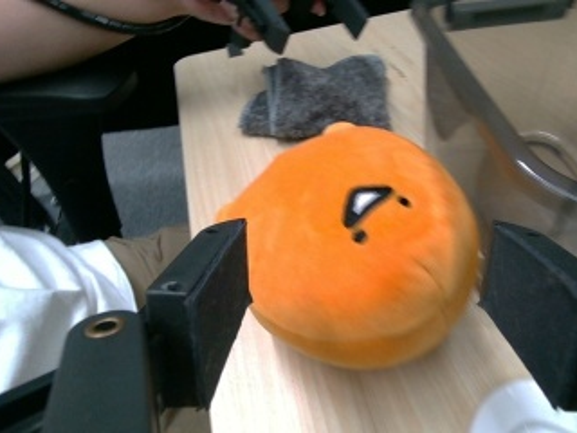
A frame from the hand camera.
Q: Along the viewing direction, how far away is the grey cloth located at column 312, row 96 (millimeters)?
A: Estimated at 374 millimeters.
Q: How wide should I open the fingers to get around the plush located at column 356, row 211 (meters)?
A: I'd put it at 0.117 meters.
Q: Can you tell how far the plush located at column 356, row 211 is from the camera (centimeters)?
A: Roughly 17.1 centimeters from the viewpoint.
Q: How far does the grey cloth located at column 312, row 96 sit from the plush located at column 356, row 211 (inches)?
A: Straight line: 9.2 inches.
